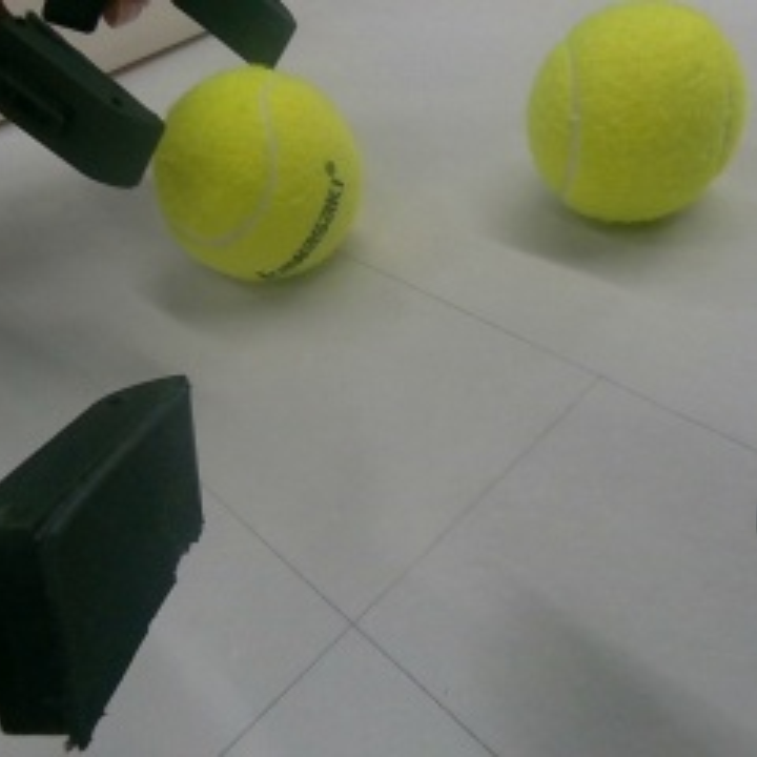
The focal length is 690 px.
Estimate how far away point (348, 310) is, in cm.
22.3
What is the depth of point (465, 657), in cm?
13.8
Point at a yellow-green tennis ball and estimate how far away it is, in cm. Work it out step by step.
Location: (635, 102)
Opposite edges: (528, 111), (742, 111)
Apparent span = 742 - 528 = 214 px
True span: about 6.3 cm
Distance from the camera = focal length * true span / apparent span = 690 * 6.3 / 214 = 20.3 cm
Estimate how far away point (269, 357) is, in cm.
21.2
